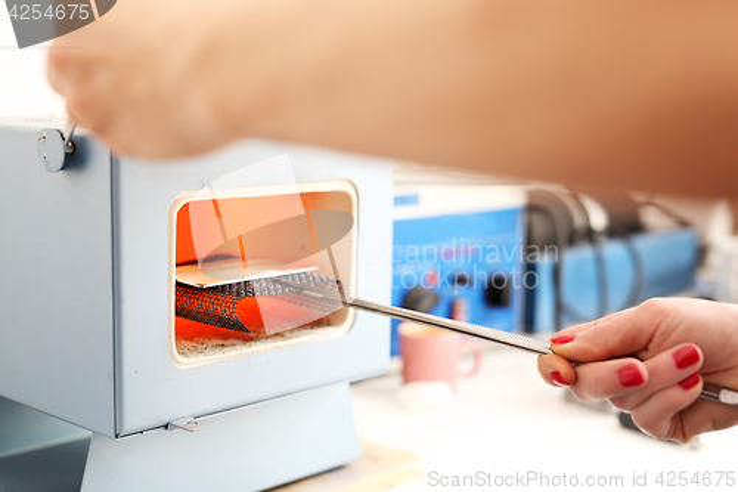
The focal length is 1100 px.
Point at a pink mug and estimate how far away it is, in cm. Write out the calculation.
Pixel: (434, 353)
Edges: (400, 347), (480, 364)
Size in the image = √((480 - 400)² + (364 - 347)²) = 82 px
Real size ≈ 11.3 cm
Distance from the camera = focal length × real size / size in the image = 1100 × 11.3 / 82 = 151.6 cm
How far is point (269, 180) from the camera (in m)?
1.16
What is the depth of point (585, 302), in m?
1.97
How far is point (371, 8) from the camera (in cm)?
77.3
